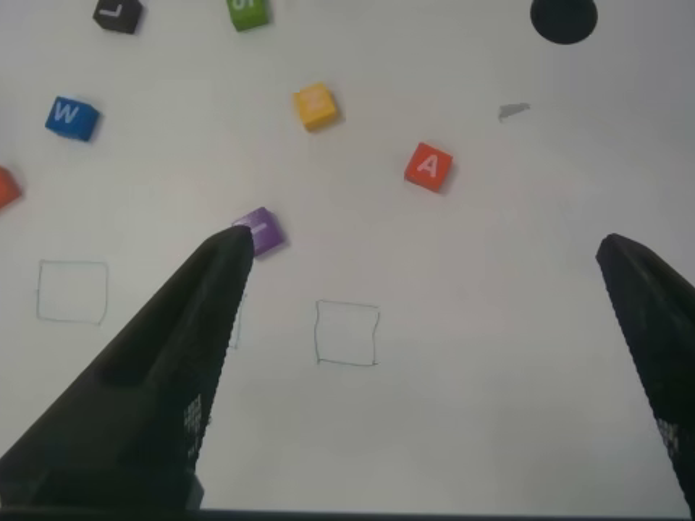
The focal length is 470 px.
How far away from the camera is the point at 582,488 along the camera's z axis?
339 mm

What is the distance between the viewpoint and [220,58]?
1.403 feet

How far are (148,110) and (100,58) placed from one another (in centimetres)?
7.0

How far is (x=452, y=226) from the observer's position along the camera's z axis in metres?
0.38

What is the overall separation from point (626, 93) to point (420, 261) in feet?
0.76

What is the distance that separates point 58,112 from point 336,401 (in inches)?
13.14

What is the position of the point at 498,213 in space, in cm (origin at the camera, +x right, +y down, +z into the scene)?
(12.6, -3.9, 38.0)

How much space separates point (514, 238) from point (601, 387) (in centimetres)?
13.5

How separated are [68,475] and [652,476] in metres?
0.40

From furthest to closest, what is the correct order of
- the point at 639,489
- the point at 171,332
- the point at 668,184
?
the point at 668,184
the point at 639,489
the point at 171,332

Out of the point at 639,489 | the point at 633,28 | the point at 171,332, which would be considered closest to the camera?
the point at 171,332

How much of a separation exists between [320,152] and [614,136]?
251mm

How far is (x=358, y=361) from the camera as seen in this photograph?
1.220ft

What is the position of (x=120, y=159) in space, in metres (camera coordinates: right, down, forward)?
(-0.193, -0.086, 0.420)

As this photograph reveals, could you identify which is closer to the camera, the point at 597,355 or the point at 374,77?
the point at 597,355

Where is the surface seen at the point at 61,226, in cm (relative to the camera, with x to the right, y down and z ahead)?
(-23.9, -2.8, 41.5)

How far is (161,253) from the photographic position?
402mm

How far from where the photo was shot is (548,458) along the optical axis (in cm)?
34.5

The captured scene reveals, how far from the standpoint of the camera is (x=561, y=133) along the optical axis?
15.20 inches

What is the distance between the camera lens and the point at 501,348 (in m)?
0.36

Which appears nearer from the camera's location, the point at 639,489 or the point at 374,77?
the point at 639,489

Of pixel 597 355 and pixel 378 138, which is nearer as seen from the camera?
pixel 597 355

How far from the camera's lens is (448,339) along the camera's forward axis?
1.207 feet
